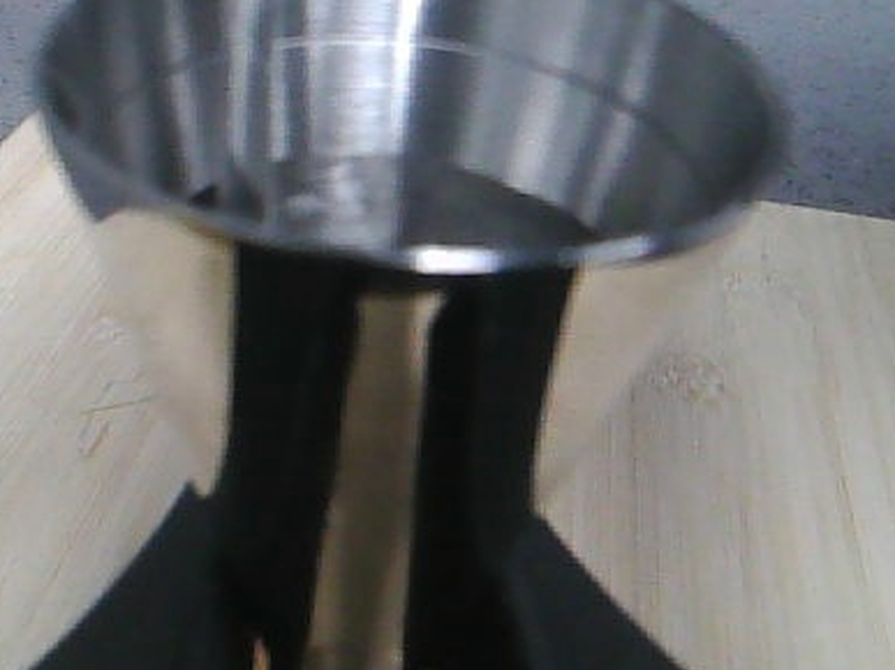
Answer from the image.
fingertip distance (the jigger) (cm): 4.2
